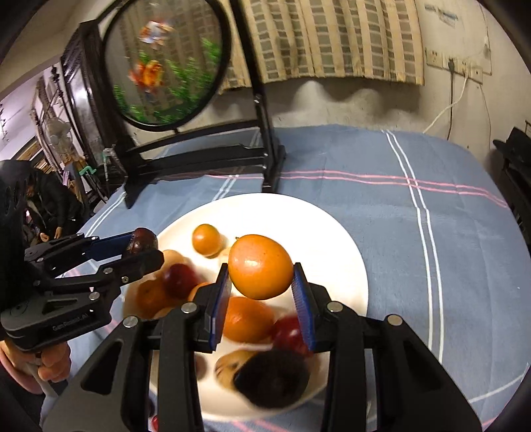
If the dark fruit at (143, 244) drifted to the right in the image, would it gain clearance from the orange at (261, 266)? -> no
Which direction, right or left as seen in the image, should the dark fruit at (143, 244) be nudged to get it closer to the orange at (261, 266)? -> right
